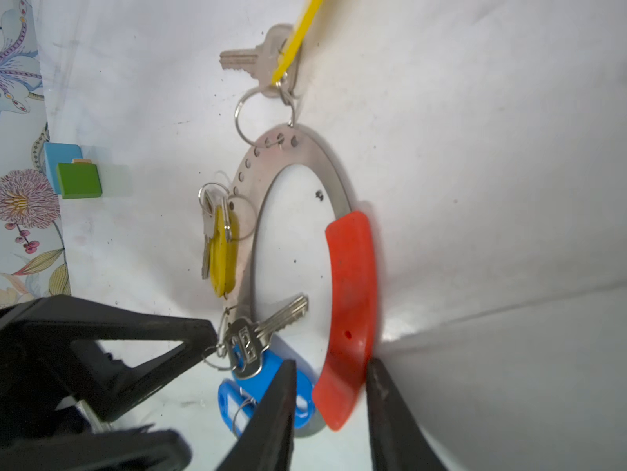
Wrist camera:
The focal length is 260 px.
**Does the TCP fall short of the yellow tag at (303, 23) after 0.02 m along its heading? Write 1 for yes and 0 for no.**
1

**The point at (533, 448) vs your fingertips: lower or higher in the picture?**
The point at (533, 448) is lower in the picture.

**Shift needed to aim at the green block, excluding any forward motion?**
The sideways and vertical offset from the gripper's axis to the green block is 0.251 m to the left and 0.008 m up.

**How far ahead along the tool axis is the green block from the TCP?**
Depth-wise, along the approach, the green block lies in front of the fingers by 0.197 m.

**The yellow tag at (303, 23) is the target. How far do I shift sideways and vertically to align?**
Relative to where the gripper currently aims, the yellow tag at (303, 23) lies 0.007 m to the left and 0.104 m up.

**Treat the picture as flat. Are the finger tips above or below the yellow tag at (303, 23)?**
The finger tips appear below the yellow tag at (303, 23) in the picture.

